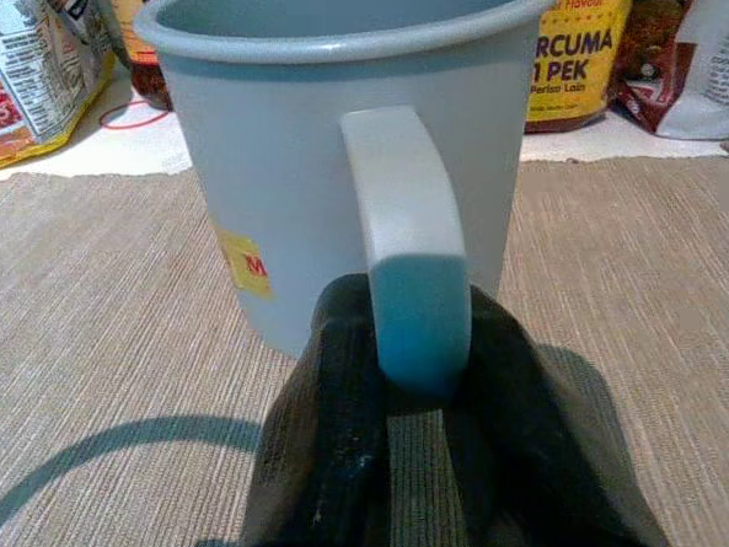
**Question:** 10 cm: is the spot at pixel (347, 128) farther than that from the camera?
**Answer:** no

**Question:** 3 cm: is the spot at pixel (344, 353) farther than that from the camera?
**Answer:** yes

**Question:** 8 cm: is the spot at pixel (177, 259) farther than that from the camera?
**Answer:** yes

